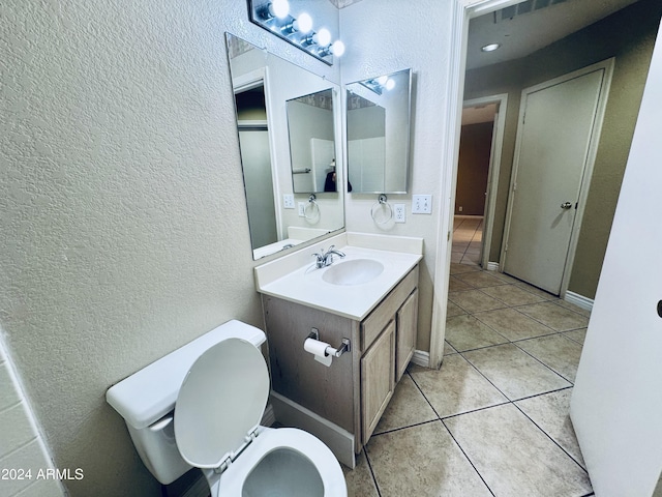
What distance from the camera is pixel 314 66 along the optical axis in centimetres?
150

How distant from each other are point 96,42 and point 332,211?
4.22 ft

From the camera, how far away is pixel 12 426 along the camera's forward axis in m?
0.60

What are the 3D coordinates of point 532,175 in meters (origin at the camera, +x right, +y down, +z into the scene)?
(2.20, -0.80, 2.88)

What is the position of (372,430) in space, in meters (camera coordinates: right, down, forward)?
(0.20, 0.88, 1.28)

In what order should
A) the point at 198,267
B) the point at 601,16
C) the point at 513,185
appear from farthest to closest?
the point at 513,185, the point at 601,16, the point at 198,267

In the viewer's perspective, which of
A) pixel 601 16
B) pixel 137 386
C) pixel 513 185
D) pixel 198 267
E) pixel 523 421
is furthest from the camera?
pixel 513 185

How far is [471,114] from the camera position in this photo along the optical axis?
5.35 meters

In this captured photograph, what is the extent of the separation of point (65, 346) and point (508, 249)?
3892 mm

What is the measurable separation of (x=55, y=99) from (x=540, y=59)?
382 cm

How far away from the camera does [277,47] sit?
4.13ft

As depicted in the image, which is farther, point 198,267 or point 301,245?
point 301,245

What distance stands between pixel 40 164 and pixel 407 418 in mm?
1793

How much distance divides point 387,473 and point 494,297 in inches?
87.2

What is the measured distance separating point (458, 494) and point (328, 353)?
2.72 ft

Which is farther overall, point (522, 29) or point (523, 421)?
point (522, 29)

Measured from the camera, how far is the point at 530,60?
9.18 ft

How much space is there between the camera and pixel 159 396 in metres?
0.76

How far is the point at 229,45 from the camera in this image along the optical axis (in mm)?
1027

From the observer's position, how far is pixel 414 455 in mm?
1264

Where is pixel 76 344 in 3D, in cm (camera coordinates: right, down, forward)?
(-70, 26, 73)

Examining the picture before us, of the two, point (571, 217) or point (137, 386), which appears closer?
point (137, 386)

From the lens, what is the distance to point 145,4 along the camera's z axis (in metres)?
0.78
